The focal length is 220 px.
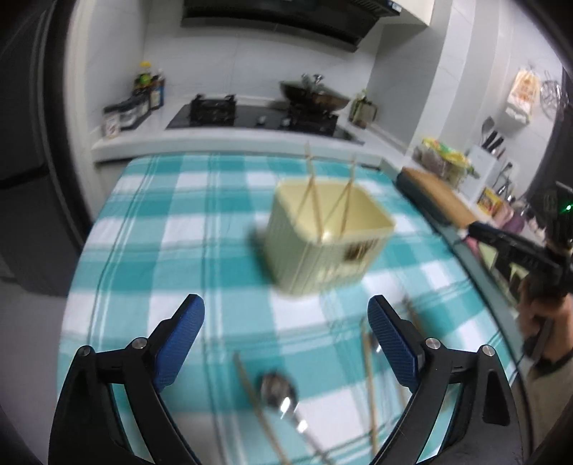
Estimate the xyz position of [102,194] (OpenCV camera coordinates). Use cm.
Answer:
(-61.6, -14.3, 55.0)

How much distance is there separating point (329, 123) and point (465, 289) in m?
0.81

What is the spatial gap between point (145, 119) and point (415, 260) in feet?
3.32

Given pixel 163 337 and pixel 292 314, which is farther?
pixel 292 314

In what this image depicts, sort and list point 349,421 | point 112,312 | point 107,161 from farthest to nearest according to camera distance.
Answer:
point 107,161 → point 112,312 → point 349,421

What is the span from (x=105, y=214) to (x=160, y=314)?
278 mm

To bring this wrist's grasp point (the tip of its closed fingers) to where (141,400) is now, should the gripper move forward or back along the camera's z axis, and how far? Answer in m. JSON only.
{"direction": "back", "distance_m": 0.090}

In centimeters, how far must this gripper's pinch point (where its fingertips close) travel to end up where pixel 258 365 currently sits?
16.9

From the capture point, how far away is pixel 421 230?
54.2 cm

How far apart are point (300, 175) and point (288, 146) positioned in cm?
12.1

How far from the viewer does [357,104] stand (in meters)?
1.06

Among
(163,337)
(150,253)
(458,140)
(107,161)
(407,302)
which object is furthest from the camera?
(458,140)

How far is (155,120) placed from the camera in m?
0.65

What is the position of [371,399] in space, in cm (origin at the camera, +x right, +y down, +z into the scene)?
(11.6, 21.7, 21.9)

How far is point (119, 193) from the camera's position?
1.335ft

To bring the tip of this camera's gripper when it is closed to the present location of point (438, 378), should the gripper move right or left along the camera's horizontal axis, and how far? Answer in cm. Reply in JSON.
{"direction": "right", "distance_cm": 5.1}

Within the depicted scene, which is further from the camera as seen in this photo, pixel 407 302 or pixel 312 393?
pixel 407 302

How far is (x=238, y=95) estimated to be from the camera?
96.3 cm

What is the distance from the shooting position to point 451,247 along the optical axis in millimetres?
492

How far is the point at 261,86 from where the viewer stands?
3.145 feet

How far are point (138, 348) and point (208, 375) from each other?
199 millimetres

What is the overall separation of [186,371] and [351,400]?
211mm

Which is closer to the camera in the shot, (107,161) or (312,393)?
(312,393)

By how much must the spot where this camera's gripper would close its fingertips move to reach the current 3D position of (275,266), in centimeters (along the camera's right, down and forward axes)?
(-1.3, 0.9, 20.0)

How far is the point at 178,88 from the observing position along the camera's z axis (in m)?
0.84

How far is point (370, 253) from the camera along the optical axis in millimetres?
298

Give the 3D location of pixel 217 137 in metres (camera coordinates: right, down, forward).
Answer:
(-0.196, -0.290, 0.575)
